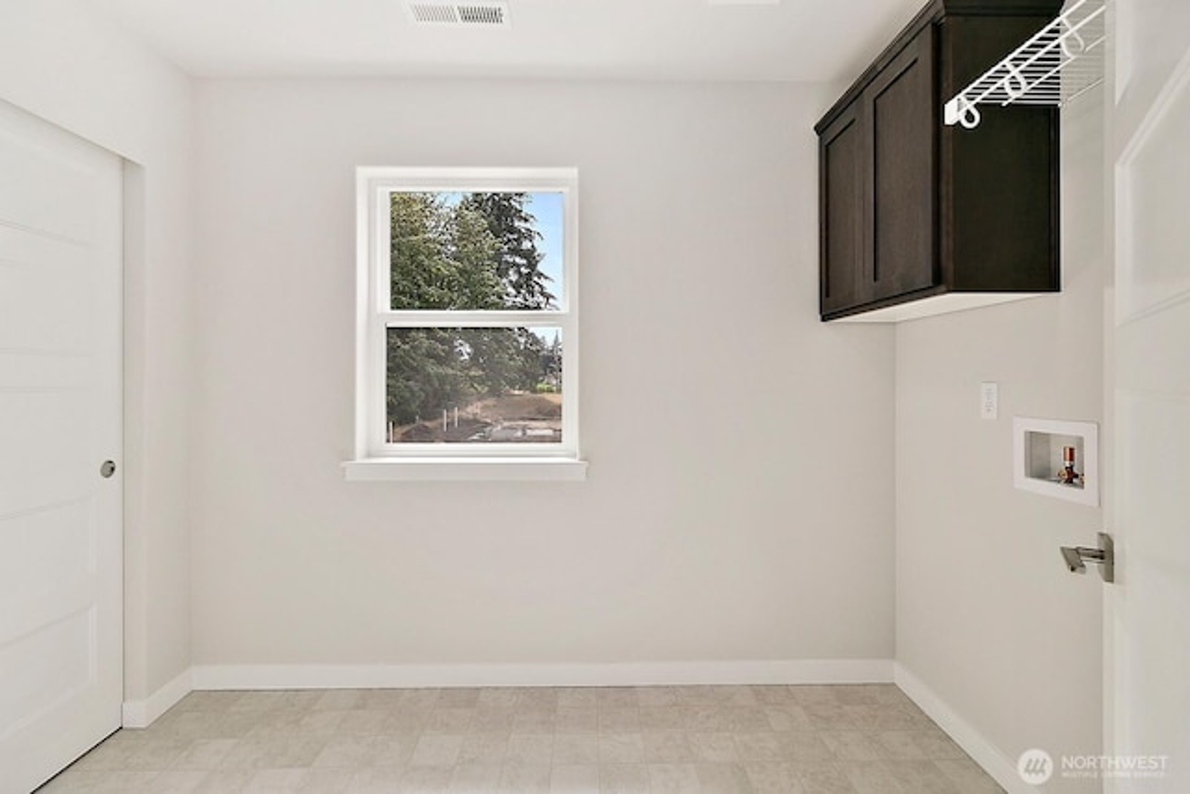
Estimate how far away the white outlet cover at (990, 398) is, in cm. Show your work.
Opposite edges: (989, 381), (989, 419)
Real size ≈ 12.3 cm
Apparent size = 419 - 381 = 38 px
Focal length ≈ 800 px
Distance from the camera = focal length × real size / apparent size = 800 × 12.3 / 38 = 258.9 cm
